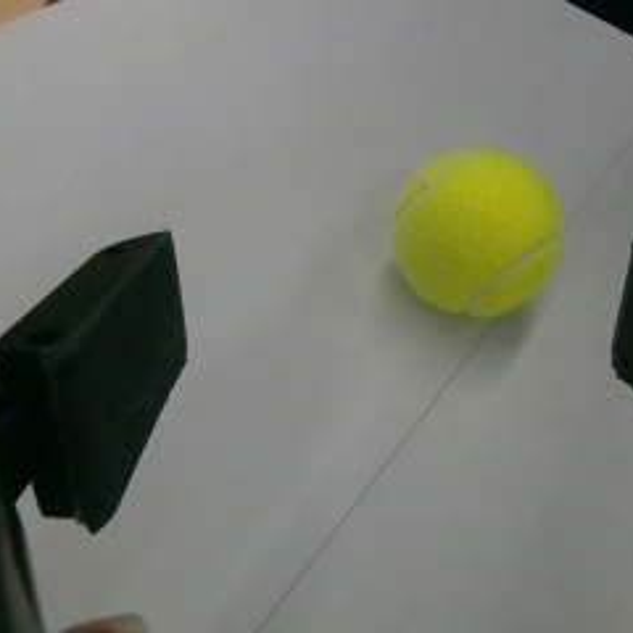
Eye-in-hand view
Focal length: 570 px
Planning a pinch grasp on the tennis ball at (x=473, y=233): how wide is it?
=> approximately 6.1cm
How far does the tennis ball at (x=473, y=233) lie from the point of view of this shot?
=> approximately 20.3cm
